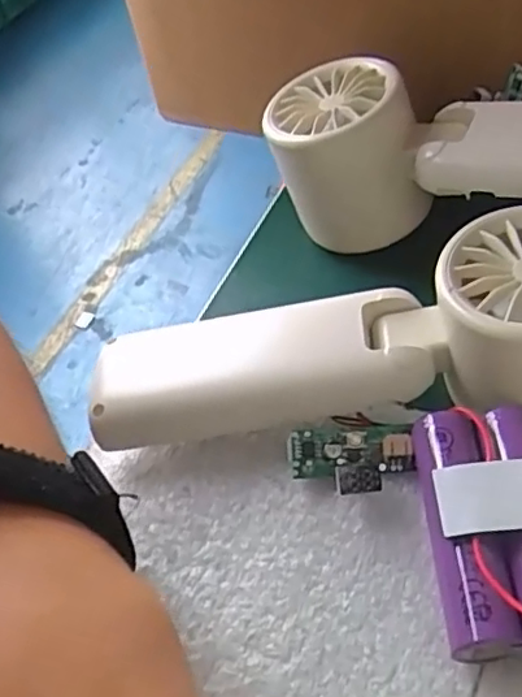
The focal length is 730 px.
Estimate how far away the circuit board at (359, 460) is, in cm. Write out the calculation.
Opposite edges: (289, 459), (414, 459)
True size ≈ 3.7 cm
Size in the image = 414 − 289 = 125 px
Depth = focal length × true size ÷ size in the image = 730 × 3.7 ÷ 125 = 21.6 cm
